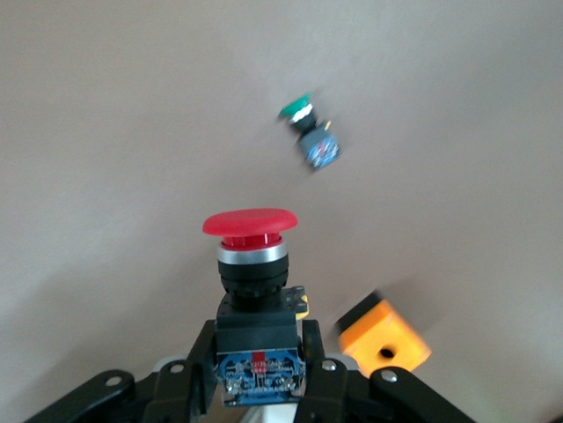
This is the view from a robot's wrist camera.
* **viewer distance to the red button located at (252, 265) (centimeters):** 13
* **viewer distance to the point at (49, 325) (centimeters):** 46
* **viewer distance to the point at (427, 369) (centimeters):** 48
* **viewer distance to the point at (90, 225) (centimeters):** 42
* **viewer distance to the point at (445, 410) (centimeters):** 9
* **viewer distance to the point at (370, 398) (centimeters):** 10
